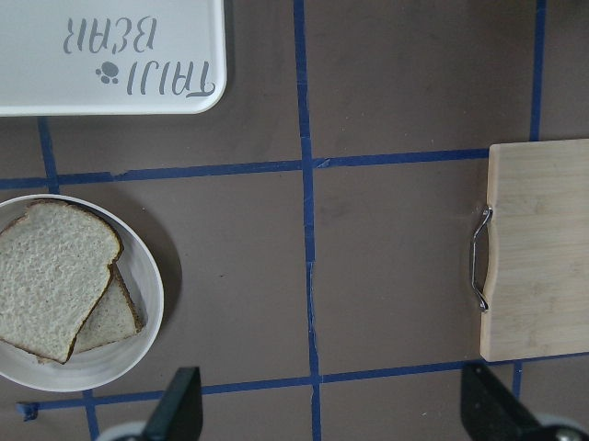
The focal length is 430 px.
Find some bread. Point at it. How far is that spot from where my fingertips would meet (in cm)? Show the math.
Where the fingertips would meet: at (327, 374), depth ~ 16.0 cm
Bread: at (60, 250), depth ~ 38.9 cm
Ahead = object depth - fingertip depth = 38.9 - 16.0 = 22.9 cm
Right of the fingertips ~ -22.7 cm
Down from the fingertips ~ -3.0 cm
Distance = sqrt(ahead**2 + right**2 + down**2) = sqrt(22.9**2 + (-22.7)**2 + (-3.0)**2) = 32.4 cm
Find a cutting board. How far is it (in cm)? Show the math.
Pixel: (537, 284)
Opposite edges: (534, 142), (534, 356)
Span in pixels = 356 - 142 = 214 px
True span ~ 23.7 cm
Depth = focal length * true span / span in pixels = 430 * 23.7 / 214 = 47.6 cm
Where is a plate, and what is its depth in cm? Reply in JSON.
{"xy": [95, 367], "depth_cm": 43.5}
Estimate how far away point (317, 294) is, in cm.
45.5
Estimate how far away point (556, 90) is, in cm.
43.2
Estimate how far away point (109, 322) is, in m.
0.425
